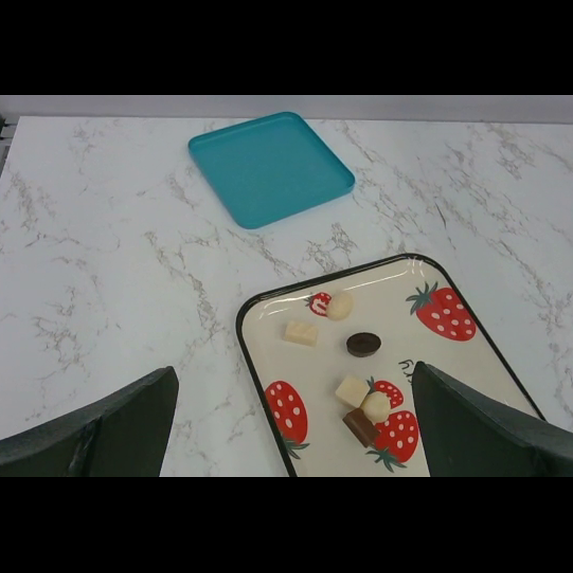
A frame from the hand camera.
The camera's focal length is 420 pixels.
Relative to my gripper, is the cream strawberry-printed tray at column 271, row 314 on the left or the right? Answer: With respect to the fingers, the cream strawberry-printed tray at column 271, row 314 is located on the left.
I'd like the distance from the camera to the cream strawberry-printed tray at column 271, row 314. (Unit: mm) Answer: The range from the camera to the cream strawberry-printed tray at column 271, row 314 is 467 millimeters.
